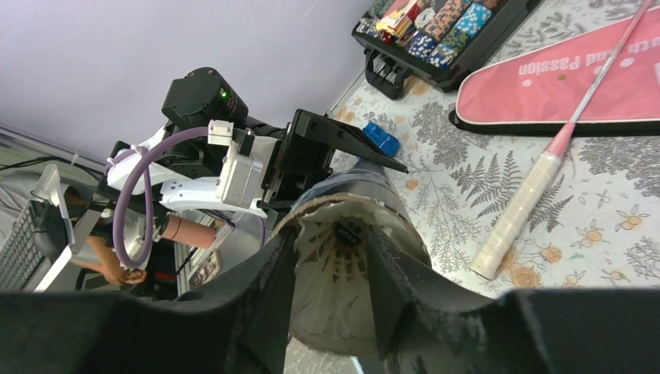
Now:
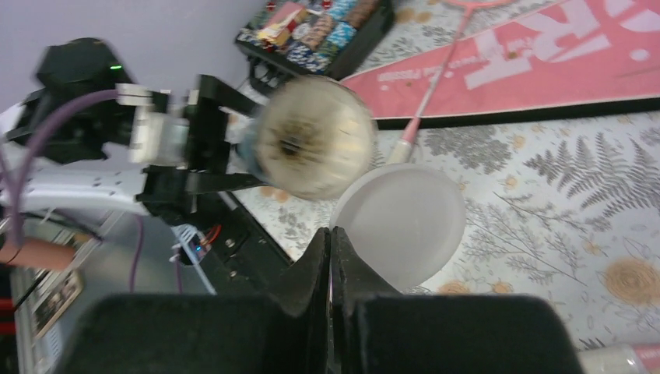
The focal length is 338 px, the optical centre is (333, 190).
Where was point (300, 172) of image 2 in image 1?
moved
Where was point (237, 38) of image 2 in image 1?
[355, 29]
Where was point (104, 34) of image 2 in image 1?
[235, 42]
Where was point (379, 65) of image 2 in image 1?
[521, 52]
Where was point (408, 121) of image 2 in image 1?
[559, 127]
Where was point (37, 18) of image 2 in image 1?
[185, 37]
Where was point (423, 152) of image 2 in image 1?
[577, 168]
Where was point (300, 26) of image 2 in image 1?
[422, 12]
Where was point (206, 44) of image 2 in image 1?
[324, 39]
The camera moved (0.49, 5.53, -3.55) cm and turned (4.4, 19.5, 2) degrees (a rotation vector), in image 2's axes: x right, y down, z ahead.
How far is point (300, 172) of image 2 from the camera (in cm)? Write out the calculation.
Same point in image 1: it moved, so can't triangulate
Estimated depth: about 18.6 cm
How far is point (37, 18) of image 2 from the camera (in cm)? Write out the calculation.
Same point in image 1: (185, 37)
Lens distortion: small
Corrected for the turn = (185, 37) rotated by (-4.4, -19.5, -2) degrees = (19, 42)
Disparity in y = 42 - 18 = 24 px
Pixels from centre = 42 - 190 = -148 px
Depth = (focal length * move down - pixels from centre * move ahead) / disparity = (338 * 5.53 - (-148) * (-3.55)) / 24 = (1869.14 - 525.4) / 24 = 1343.74 / 24 = 56.0 cm
